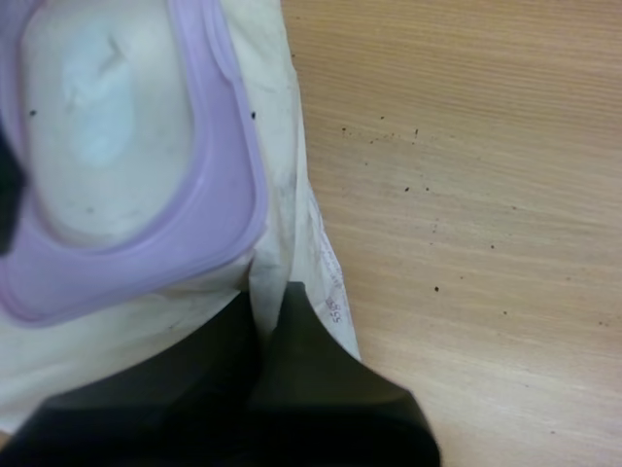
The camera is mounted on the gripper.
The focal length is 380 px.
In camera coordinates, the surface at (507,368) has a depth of 5.5 inches.
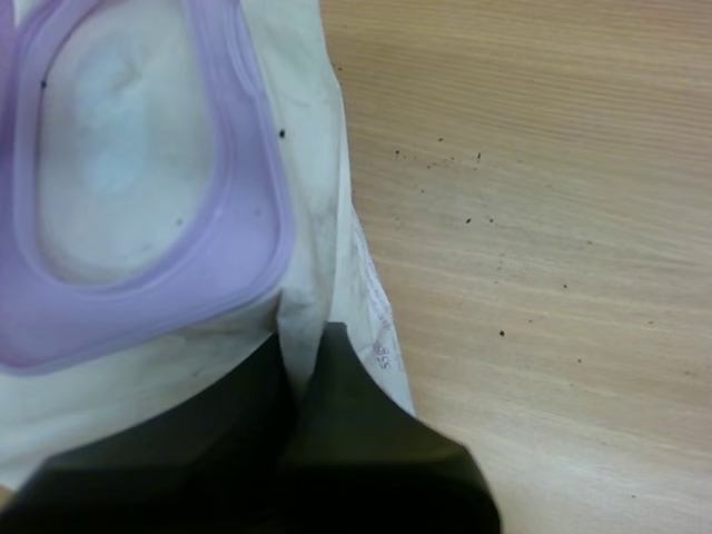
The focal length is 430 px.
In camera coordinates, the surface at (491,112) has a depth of 7.3 inches.
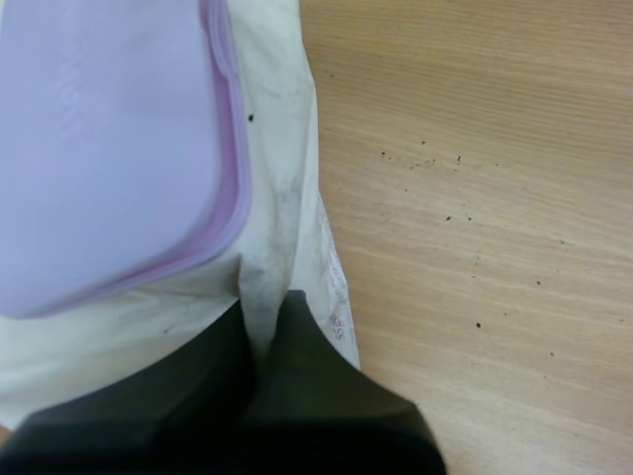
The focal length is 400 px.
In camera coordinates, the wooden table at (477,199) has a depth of 6.6 inches.
